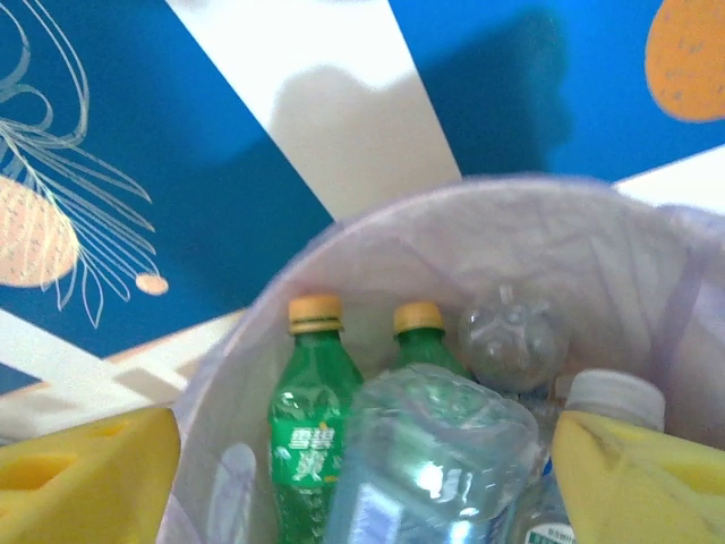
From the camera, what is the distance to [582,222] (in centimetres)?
20.9

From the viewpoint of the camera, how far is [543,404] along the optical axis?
0.881 feet

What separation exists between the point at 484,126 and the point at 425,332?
17.9cm

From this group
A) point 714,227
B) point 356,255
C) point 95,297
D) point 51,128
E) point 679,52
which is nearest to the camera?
point 714,227

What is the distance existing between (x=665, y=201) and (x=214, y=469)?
1.425 ft

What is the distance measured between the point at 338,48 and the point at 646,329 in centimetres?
25.3

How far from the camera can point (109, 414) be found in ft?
2.459

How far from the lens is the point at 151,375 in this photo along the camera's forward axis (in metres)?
0.651

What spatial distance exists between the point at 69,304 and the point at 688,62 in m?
0.632

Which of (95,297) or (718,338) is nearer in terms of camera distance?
(718,338)

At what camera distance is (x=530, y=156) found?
1.216ft

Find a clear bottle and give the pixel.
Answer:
(437, 453)

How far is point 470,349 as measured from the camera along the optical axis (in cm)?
26.5

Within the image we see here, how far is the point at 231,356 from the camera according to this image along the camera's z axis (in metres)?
0.244

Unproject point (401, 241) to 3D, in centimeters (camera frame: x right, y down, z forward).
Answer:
(2.4, -1.7, 25.7)

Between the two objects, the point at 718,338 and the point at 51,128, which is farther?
the point at 51,128

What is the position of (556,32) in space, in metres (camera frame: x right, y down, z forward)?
(0.130, -0.159, 0.293)

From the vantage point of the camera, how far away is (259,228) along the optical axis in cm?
42.8
